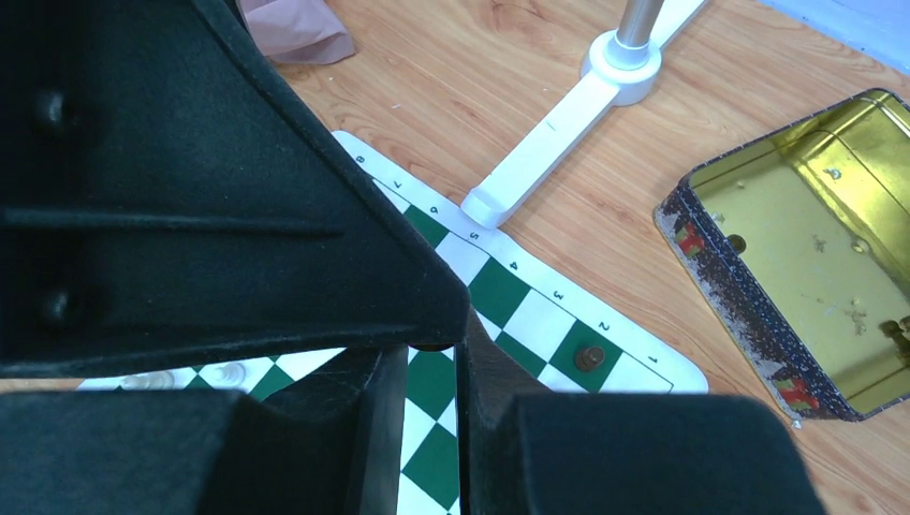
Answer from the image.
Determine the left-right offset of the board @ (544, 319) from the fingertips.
From here, 7.0 cm to the right.
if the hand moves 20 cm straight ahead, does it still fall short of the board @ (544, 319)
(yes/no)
No.
